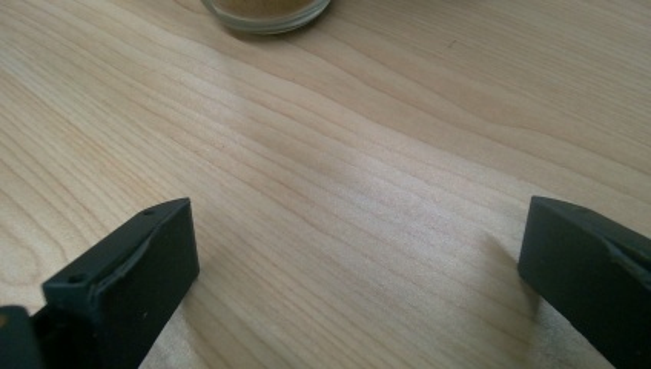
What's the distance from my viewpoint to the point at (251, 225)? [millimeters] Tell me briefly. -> Roughly 138 millimeters.
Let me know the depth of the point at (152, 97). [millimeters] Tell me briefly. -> I'd estimate 169 millimeters.
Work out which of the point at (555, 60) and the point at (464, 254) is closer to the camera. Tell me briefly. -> Going with the point at (464, 254).
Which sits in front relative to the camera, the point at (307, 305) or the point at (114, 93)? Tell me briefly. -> Going with the point at (307, 305).
